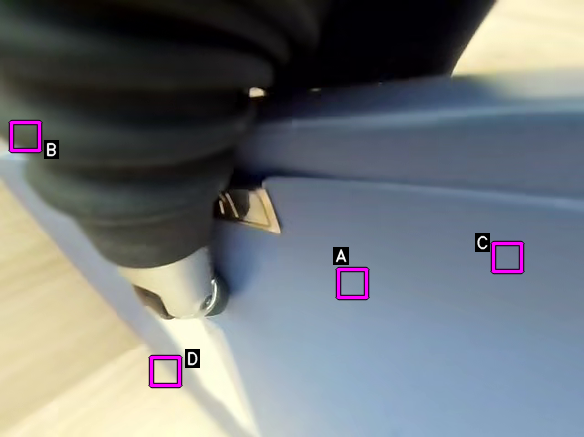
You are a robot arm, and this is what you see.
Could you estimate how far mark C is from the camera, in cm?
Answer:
6.8
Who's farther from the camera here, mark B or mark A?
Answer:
mark A
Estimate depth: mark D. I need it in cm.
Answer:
25.4
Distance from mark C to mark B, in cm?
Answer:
11.3
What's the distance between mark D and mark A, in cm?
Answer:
22.6
